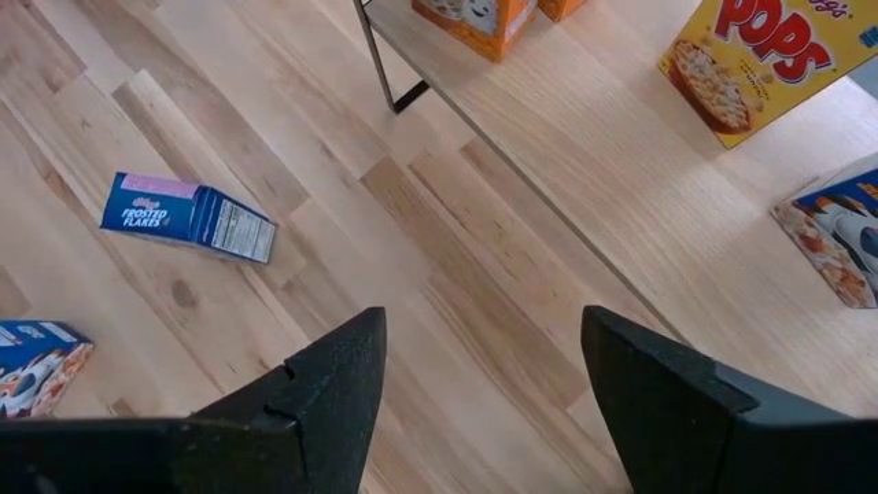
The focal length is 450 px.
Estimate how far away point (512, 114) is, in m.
0.285
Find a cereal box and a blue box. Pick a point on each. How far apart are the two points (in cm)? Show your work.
Cereal box: at (760, 52), depth ~ 21.6 cm
Blue box: at (166, 210), depth ~ 30.5 cm
Offset in the image plane ~ 35.5 cm
Depth offset = 30.5 - 21.6 = 8.9 cm
Total distance = sqrt(offset in the image plane**2 + depth offset**2) = sqrt(35.5**2 + 8.9**2) = 36.6 cm
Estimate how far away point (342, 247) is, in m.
0.425
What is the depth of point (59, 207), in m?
0.440
